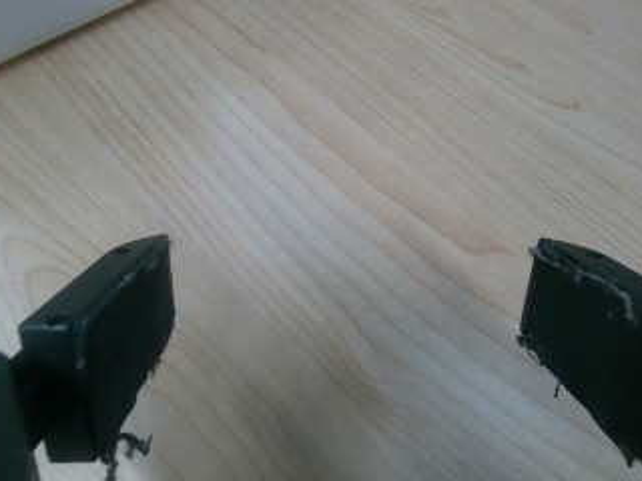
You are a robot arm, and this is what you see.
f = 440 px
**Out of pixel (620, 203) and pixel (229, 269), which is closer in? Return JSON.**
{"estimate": "pixel (229, 269)"}

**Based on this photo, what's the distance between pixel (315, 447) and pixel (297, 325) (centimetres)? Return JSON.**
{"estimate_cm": 3.7}

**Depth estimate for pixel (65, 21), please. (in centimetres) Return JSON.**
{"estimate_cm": 17.2}

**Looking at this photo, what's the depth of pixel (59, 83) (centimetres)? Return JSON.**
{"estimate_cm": 16.9}

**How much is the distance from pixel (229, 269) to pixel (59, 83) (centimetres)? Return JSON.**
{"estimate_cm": 10.6}

